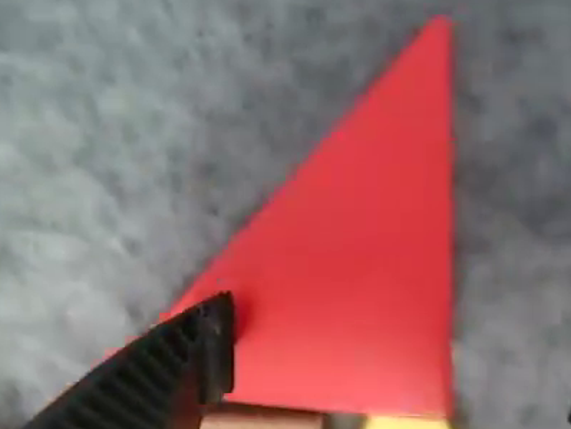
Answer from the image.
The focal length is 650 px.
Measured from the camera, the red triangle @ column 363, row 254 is 11.6 centimeters away.
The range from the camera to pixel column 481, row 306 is 12.4 centimeters.
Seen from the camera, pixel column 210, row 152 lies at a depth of 12.2 centimeters.
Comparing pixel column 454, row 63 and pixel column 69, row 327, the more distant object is pixel column 69, row 327.
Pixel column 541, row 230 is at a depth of 11.8 centimeters.
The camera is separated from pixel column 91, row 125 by 12.4 centimeters.
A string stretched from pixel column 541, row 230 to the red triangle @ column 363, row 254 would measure 3.2 centimeters.
